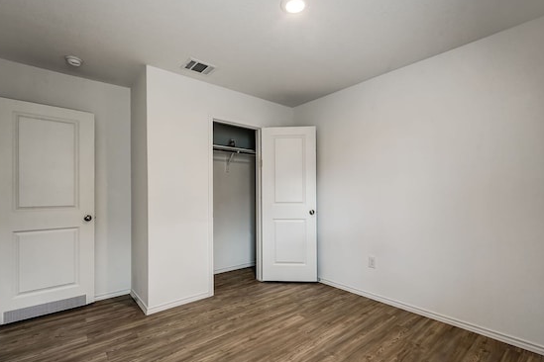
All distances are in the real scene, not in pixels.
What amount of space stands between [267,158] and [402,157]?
159 centimetres

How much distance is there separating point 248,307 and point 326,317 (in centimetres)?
78

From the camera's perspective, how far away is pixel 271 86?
3.12 m

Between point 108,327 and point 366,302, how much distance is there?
249 centimetres

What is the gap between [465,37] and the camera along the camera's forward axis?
218cm

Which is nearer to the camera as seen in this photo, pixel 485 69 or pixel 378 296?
pixel 485 69

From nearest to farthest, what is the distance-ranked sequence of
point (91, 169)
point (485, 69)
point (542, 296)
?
point (542, 296) < point (485, 69) < point (91, 169)

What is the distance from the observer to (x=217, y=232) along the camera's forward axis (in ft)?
12.6

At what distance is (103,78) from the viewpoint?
2842 mm

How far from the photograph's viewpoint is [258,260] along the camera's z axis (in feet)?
11.4

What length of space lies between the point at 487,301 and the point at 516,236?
0.57 m

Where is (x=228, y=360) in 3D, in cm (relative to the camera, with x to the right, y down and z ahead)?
(-30, 125, 175)

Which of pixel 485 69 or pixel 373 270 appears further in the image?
pixel 373 270

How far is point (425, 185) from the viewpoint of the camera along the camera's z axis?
2470 mm

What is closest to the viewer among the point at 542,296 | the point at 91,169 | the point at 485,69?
the point at 542,296

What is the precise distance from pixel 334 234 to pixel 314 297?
793 millimetres

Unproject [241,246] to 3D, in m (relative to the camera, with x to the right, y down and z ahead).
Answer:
(-0.49, 1.05, 4.07)

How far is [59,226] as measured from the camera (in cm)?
253

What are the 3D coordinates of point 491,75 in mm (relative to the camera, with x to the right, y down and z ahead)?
(1766, -843, 2136)

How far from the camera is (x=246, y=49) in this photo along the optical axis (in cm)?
235

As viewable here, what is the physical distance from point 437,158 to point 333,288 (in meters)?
1.86

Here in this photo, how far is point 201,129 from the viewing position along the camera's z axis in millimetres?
2907

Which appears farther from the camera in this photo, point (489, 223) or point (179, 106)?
point (179, 106)
